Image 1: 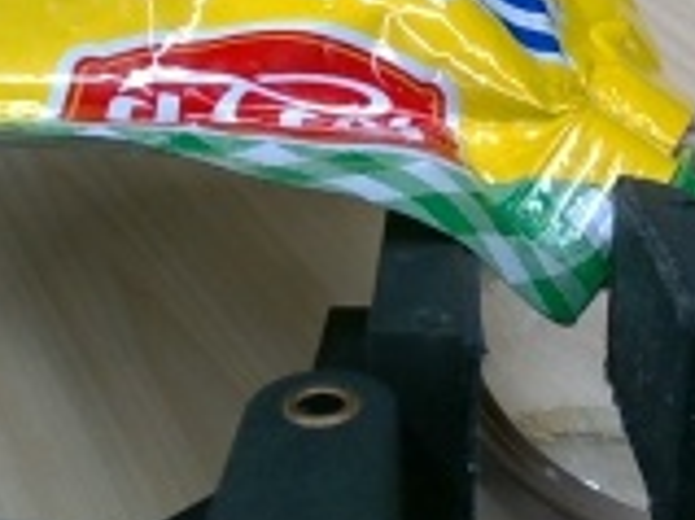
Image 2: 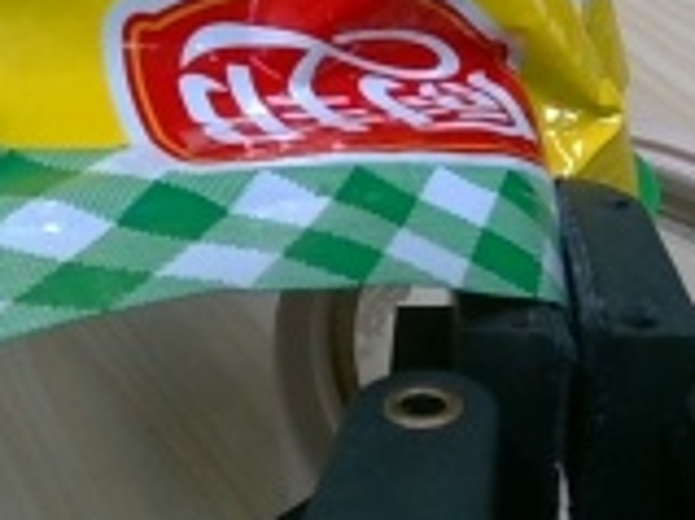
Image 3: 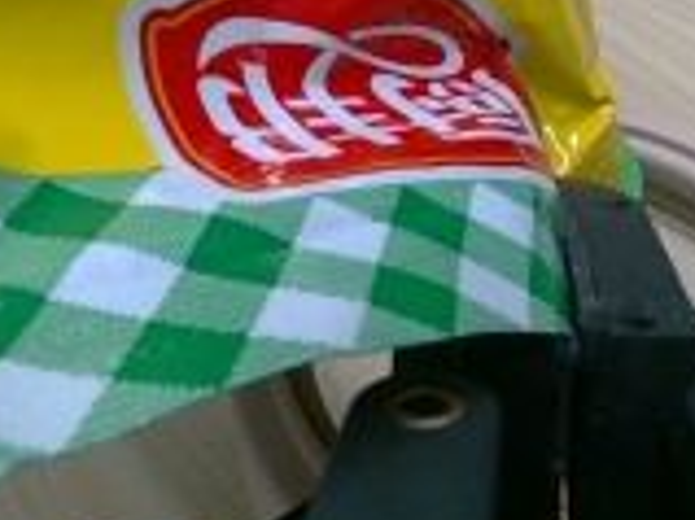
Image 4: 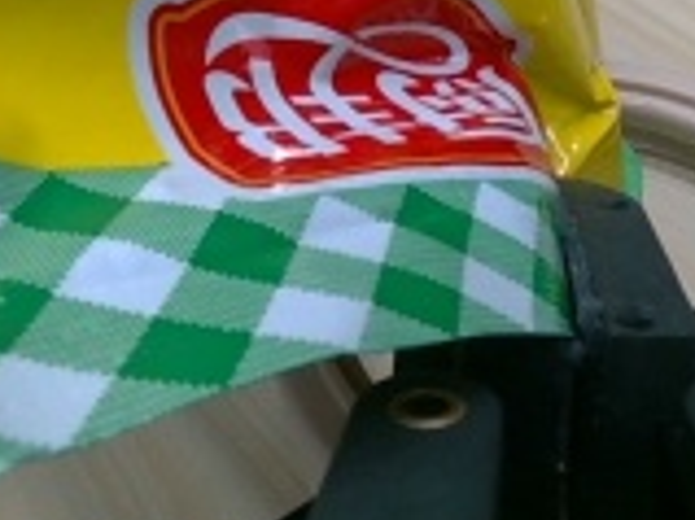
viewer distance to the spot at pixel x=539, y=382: 7.8 centimeters
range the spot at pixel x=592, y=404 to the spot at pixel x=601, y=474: 0.6 centimeters
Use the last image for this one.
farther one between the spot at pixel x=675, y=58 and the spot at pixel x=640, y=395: the spot at pixel x=675, y=58
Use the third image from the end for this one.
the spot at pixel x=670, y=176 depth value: 13.2 centimeters
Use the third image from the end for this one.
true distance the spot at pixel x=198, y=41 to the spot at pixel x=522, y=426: 4.4 centimeters
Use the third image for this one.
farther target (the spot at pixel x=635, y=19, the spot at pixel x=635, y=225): the spot at pixel x=635, y=19
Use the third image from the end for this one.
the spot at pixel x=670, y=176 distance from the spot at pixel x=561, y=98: 3.4 centimeters
